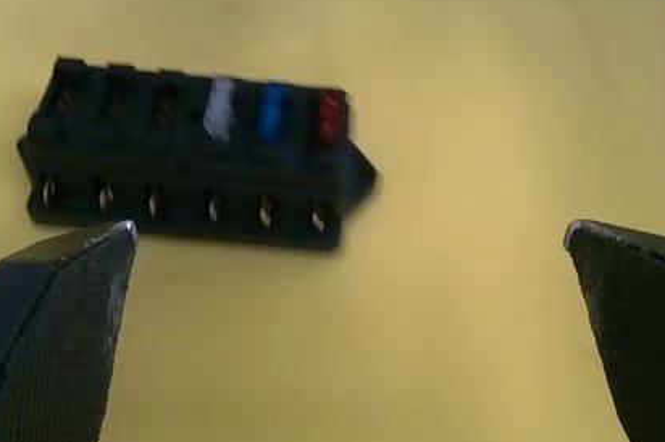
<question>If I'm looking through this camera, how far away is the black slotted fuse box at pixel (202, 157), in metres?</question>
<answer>0.172 m, roughly.</answer>
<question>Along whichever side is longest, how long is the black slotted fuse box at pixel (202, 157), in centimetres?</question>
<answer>It's about 10.4 cm long.</answer>
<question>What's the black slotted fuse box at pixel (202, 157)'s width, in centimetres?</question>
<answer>I'd say 4.7 cm.</answer>
